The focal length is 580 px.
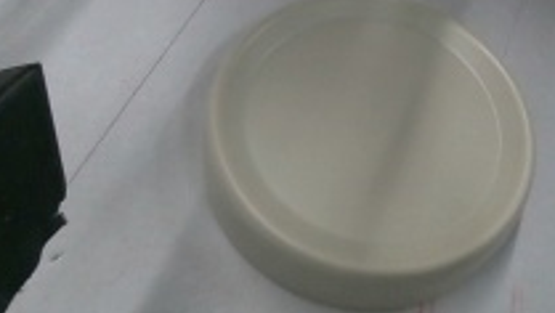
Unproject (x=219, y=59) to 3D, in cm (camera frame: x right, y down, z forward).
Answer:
(-1.7, -2.8, 16.9)

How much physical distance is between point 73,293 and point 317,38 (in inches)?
3.38

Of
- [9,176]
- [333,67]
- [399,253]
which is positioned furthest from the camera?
[333,67]

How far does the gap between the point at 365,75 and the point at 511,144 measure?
40 mm

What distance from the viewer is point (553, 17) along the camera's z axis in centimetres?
18.4

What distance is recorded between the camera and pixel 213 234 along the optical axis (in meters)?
0.14

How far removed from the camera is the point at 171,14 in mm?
176

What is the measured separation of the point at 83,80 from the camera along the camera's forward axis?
0.535ft

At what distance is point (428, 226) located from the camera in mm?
127

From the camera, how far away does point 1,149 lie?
7.2 cm

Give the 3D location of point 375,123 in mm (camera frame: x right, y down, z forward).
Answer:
(24, -8, 139)

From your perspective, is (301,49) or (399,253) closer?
(399,253)

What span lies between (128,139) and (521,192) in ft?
0.33

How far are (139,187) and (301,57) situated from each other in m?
0.05

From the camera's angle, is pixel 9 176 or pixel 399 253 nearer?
pixel 9 176

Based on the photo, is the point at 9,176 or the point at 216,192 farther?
the point at 216,192

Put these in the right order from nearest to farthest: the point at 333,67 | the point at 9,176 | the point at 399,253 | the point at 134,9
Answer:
the point at 9,176, the point at 399,253, the point at 333,67, the point at 134,9

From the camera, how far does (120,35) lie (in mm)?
171

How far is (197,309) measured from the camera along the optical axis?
13.5cm

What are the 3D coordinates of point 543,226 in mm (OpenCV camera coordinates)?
(70, 19, 149)

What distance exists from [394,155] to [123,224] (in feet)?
0.22

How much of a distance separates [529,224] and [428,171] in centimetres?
3.8

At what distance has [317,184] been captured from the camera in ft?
0.43
